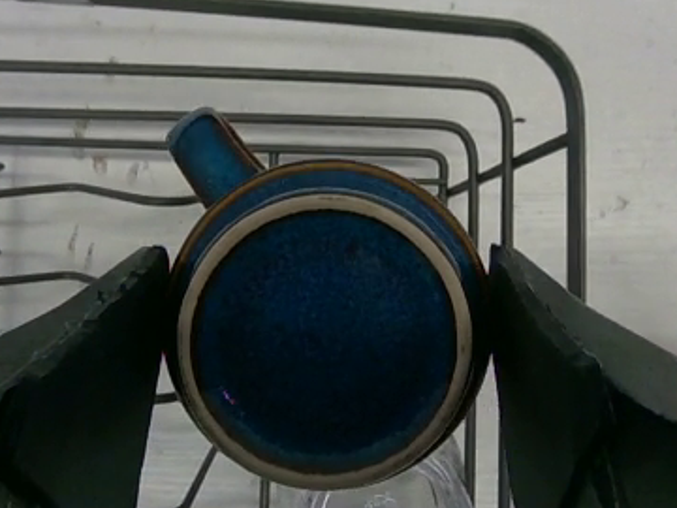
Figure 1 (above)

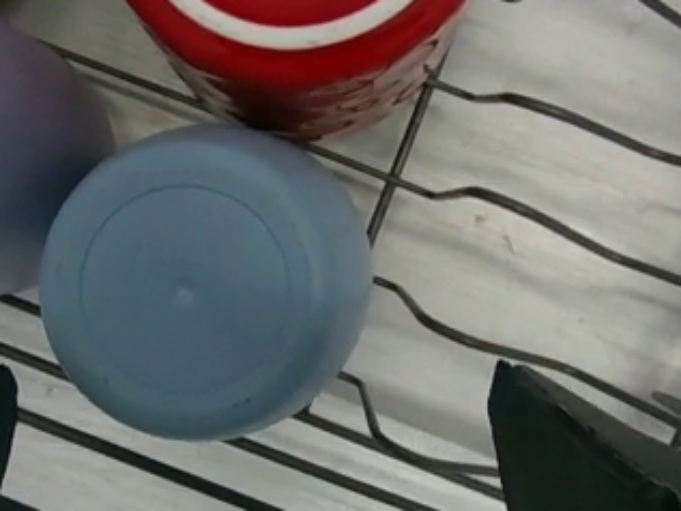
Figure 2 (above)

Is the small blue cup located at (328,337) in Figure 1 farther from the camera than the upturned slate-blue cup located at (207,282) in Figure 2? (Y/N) N
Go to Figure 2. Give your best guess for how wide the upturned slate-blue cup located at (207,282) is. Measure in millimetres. 67 mm
